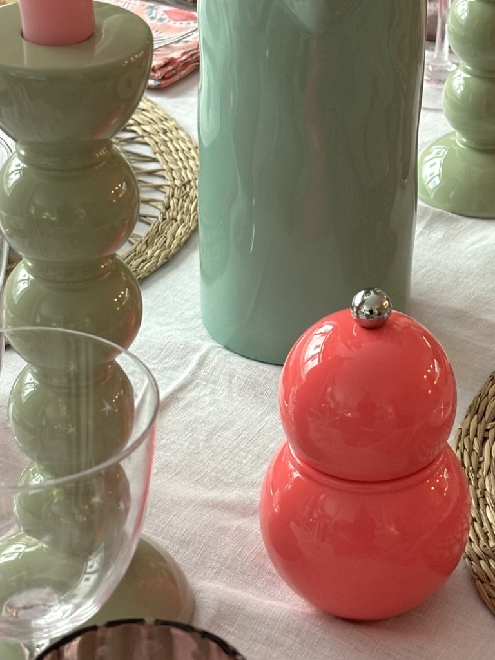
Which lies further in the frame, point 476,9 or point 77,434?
point 476,9

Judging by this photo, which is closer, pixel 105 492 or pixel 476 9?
pixel 105 492

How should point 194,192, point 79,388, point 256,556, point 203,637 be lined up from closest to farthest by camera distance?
point 203,637 → point 79,388 → point 256,556 → point 194,192

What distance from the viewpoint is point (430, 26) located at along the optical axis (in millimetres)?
992

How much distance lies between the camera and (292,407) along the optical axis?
502 mm

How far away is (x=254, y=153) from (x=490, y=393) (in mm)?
162

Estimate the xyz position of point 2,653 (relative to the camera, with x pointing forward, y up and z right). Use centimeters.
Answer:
(51, -12, -9)

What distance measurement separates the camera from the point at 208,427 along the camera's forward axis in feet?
2.09

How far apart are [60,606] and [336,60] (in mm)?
280

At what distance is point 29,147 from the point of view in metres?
0.44

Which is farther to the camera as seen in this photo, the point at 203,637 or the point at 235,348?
the point at 235,348

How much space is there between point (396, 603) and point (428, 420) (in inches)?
3.1

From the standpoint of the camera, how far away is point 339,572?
0.51m

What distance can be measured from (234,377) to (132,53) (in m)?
0.27

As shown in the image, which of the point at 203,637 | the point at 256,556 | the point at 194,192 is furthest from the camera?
the point at 194,192

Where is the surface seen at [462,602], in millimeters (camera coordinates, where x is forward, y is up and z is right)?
(537, -111, 87)

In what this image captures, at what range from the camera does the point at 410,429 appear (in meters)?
0.49

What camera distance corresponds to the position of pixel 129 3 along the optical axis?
960 millimetres

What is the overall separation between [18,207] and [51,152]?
0.07ft

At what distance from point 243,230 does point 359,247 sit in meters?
0.06

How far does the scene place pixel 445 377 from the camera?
1.64 feet

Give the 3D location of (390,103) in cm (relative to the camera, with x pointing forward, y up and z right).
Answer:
(62, 11, 7)

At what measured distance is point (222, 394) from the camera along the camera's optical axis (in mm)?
657
